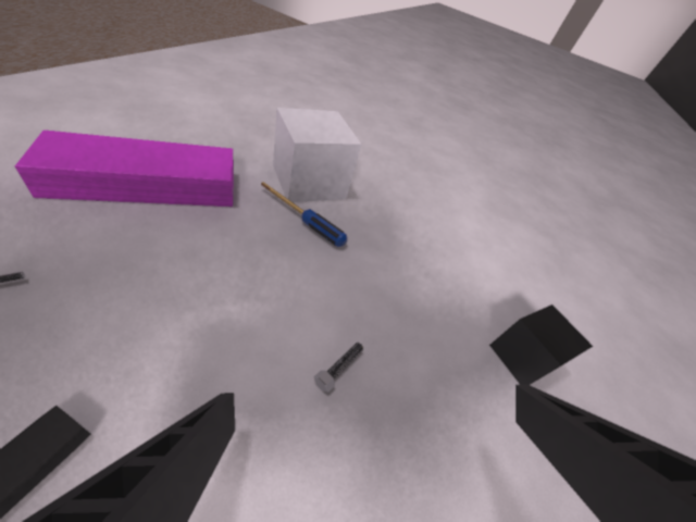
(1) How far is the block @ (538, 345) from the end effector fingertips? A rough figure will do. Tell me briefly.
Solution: About 4 inches straight-line.
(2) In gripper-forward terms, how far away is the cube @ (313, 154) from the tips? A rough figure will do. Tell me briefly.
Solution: Approx. 5 inches.
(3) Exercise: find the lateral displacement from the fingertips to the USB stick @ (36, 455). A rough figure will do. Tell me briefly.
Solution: Should be 5 inches to the left.
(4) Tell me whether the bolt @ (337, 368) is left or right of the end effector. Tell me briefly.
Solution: Pretty sure it's left.
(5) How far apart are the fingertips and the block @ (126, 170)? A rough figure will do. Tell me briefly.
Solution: The block @ (126, 170) is 8 inches away.
